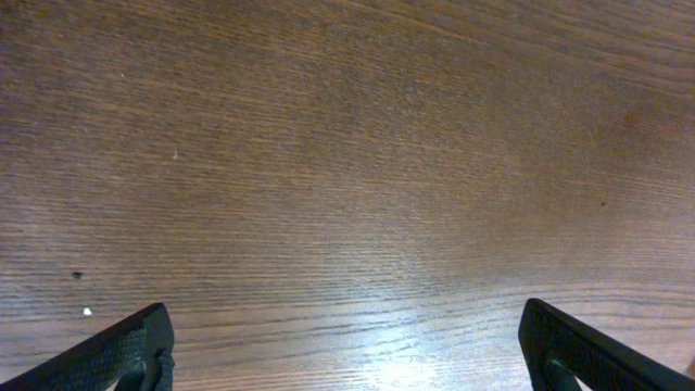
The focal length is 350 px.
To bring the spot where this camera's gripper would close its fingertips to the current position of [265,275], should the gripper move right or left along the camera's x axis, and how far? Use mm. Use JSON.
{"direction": "left", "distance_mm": 38}

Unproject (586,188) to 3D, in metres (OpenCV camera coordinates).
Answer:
(0.145, -0.005, 0.213)

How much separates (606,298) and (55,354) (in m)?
0.316

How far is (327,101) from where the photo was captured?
154 millimetres

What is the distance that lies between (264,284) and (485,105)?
0.141 meters

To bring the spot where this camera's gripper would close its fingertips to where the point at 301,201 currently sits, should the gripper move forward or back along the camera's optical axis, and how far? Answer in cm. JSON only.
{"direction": "forward", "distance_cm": 6.6}

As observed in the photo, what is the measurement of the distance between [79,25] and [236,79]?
0.054 meters

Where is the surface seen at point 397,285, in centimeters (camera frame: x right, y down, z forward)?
(2.6, 4.7, 18.8)

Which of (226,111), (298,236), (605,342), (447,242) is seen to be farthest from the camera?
(447,242)

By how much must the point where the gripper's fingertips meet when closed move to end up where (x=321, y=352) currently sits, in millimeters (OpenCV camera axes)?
(-13, 48, 88)

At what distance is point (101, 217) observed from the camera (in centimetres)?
13.8

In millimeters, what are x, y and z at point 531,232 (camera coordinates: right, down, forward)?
(108, 22, 208)

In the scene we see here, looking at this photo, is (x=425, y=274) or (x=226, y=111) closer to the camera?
(x=226, y=111)

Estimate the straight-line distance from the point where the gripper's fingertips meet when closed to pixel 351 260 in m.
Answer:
0.081

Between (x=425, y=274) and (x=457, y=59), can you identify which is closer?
(x=457, y=59)

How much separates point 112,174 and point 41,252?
0.133 feet

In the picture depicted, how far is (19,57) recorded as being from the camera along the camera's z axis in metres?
0.120

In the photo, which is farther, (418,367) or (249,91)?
(418,367)

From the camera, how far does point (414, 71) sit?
16.4cm

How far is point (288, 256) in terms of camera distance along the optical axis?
0.543ft

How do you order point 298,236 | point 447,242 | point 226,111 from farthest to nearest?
point 447,242 → point 298,236 → point 226,111

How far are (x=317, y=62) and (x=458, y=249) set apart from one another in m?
0.122

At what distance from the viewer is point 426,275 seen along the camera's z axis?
0.629ft

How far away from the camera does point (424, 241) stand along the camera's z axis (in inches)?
7.34

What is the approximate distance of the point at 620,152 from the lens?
0.705 feet

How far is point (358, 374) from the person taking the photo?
0.194 meters

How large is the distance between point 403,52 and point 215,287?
136 mm
